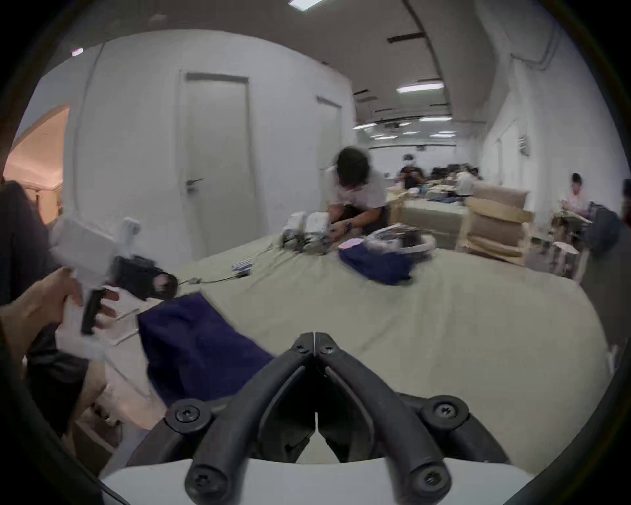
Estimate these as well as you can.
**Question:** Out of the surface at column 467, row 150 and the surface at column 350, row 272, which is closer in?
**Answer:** The surface at column 350, row 272.

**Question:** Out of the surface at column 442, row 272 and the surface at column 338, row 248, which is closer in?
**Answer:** The surface at column 442, row 272.

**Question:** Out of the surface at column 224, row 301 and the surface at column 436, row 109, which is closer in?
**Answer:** The surface at column 224, row 301.

